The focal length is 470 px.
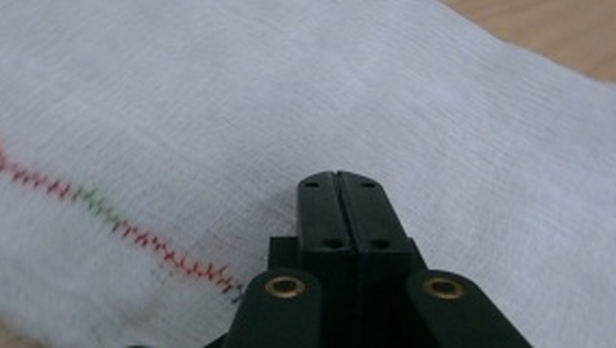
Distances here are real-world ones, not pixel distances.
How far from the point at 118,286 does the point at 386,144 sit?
83 millimetres

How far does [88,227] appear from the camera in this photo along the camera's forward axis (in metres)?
0.113

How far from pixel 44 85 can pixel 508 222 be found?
134 mm

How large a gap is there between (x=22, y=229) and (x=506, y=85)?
14.7 centimetres

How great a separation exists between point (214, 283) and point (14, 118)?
0.069 meters

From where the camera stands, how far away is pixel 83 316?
10.4 cm

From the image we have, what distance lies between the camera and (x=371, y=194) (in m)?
0.095

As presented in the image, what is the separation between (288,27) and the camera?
0.500 ft

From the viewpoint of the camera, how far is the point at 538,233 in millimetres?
136

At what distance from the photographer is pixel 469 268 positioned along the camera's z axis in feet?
0.400

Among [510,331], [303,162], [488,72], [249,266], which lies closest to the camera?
[510,331]

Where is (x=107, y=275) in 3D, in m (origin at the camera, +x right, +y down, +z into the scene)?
(-0.047, 0.024, 0.109)

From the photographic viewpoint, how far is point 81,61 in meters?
0.133

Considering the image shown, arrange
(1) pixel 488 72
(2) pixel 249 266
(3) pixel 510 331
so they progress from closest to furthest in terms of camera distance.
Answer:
(3) pixel 510 331 → (2) pixel 249 266 → (1) pixel 488 72

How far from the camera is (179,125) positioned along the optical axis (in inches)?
5.09

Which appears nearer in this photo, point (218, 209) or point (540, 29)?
point (218, 209)

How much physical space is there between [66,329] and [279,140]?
72 millimetres

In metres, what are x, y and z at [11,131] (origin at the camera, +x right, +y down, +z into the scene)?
(-0.076, -0.011, 0.117)

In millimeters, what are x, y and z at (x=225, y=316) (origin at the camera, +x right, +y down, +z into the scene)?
(-17, 29, 96)

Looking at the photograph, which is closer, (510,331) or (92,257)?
(510,331)

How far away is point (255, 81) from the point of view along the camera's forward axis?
0.142 metres

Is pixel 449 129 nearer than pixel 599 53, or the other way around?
pixel 449 129

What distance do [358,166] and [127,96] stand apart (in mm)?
67
